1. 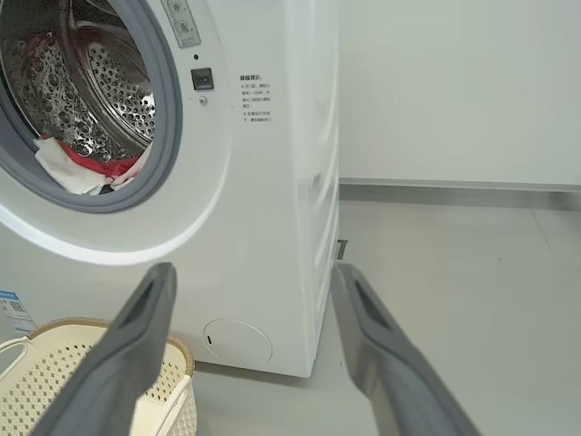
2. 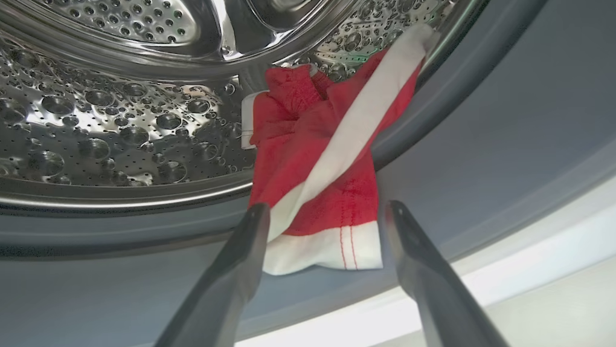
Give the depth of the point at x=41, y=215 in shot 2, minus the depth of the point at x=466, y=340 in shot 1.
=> -51.2 centimetres.
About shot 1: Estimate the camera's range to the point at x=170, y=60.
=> 38.9 centimetres.
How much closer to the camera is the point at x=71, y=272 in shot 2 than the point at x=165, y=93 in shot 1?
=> 25.3 centimetres.
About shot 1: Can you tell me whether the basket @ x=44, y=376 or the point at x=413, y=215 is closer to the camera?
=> The basket @ x=44, y=376.
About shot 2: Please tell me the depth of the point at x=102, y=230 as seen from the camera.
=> 16.2 centimetres.
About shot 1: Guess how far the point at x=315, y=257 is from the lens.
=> 58.9 centimetres.
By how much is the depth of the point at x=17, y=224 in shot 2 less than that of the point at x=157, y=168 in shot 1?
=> 30.3 centimetres.
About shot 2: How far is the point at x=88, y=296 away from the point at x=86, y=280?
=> 0.9 centimetres.
